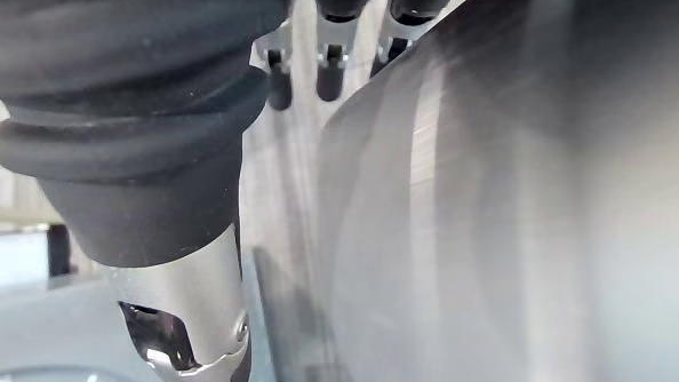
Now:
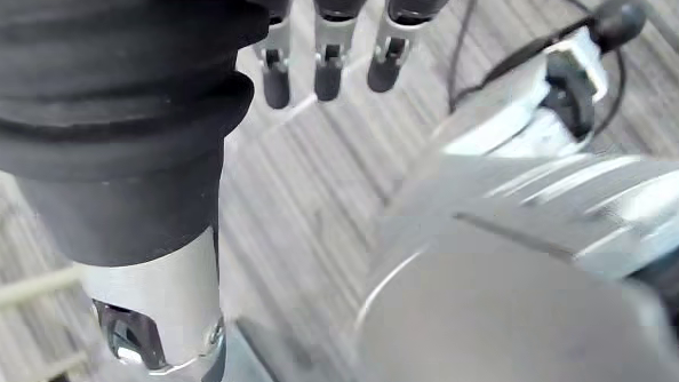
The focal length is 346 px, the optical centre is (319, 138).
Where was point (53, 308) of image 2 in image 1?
hidden
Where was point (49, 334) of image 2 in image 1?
hidden
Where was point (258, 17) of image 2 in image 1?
on the gripper
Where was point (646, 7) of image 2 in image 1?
out of view
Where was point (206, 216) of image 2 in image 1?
on the gripper
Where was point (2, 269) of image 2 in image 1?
hidden
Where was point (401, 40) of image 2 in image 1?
on the gripper
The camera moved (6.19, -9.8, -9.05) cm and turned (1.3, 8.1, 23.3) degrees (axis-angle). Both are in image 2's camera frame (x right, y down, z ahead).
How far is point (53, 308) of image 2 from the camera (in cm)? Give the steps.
In image 1: hidden, so can't triangulate
Depth ~ 85.0 cm
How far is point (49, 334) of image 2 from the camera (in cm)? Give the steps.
In image 1: hidden, so can't triangulate
Depth ~ 85.7 cm
